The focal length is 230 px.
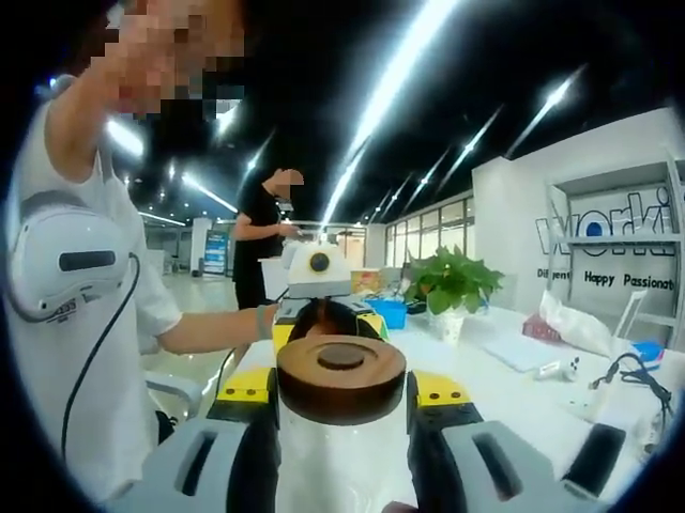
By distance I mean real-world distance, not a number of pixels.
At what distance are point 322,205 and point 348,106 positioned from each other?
3.23 m

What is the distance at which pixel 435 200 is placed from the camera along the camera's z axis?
5050mm

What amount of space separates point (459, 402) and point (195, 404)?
0.57 meters

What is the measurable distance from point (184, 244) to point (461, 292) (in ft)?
20.44

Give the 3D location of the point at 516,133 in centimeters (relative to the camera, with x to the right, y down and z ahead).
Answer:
(227.4, -177.7, 212.1)

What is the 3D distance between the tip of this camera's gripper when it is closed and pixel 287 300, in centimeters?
16.4

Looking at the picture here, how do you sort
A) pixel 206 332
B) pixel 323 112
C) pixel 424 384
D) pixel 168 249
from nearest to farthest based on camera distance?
1. pixel 424 384
2. pixel 206 332
3. pixel 323 112
4. pixel 168 249

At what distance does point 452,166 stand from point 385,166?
124.0 cm

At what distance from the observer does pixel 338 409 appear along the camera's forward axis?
0.08 meters

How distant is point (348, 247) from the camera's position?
5.63 m

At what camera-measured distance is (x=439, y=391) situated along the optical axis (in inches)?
3.02

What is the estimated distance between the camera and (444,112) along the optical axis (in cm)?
227.2

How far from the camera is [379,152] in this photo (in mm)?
3494

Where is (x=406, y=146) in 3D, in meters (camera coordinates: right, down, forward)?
(0.898, -1.856, 3.247)

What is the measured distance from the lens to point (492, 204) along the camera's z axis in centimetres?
290.4

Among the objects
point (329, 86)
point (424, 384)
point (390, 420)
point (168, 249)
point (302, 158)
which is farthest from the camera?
point (168, 249)

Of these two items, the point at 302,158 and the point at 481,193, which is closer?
the point at 481,193

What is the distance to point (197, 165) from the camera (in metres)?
3.51

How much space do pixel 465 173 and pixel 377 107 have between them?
2605 millimetres

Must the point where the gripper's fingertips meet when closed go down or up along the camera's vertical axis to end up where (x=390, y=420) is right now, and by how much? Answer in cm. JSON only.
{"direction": "down", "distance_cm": 18.3}

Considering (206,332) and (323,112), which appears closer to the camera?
(206,332)

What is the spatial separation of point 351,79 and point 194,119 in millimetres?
2266

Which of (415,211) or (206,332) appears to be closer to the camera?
(206,332)

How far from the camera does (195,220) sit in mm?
4849

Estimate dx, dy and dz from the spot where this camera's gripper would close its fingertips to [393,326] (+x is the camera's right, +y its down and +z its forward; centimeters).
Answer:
(14.0, 16.7, 63.9)

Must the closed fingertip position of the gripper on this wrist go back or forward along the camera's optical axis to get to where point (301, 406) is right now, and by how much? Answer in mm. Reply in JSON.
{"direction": "back", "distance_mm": 44}

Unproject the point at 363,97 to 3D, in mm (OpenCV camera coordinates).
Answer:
(159, -1974, 2209)
